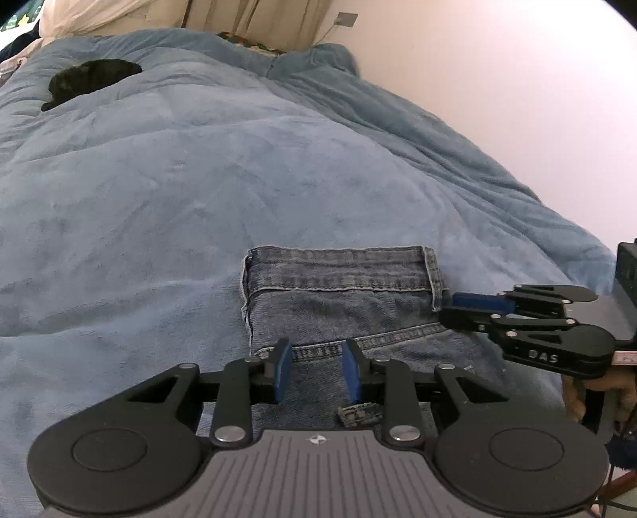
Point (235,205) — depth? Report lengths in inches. 10.8 inches.
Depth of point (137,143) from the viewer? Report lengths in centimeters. 31.8 centimeters.
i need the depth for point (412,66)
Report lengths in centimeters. 99.4 centimeters.
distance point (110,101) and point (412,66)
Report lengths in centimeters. 114.7 centimeters.
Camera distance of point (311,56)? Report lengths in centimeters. 113.8 centimeters.
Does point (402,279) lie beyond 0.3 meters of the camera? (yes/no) No.
